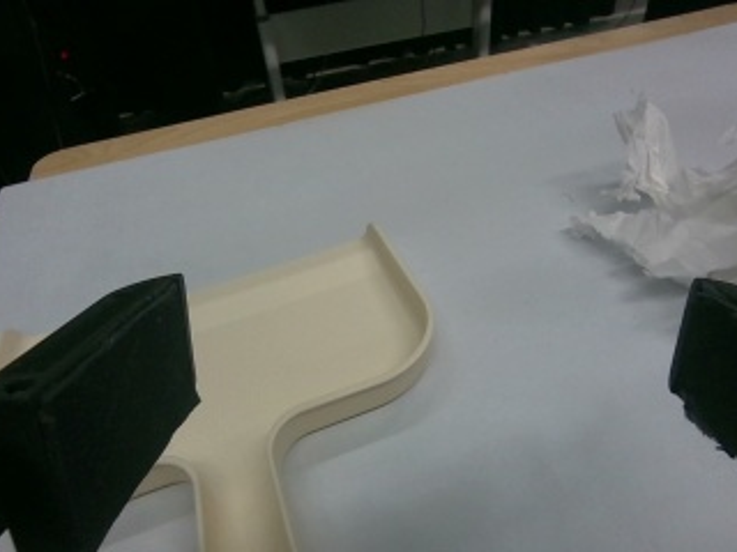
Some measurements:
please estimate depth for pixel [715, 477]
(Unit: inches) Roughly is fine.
Roughly 6 in from the viewpoint.

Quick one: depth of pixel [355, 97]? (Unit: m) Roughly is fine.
That's 0.47 m.

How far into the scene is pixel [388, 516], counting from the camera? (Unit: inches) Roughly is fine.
6 in from the camera.

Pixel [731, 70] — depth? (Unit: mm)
I'd say 401 mm.

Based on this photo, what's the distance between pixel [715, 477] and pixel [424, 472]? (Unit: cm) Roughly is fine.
Just about 10 cm.

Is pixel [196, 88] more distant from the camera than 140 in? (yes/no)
No

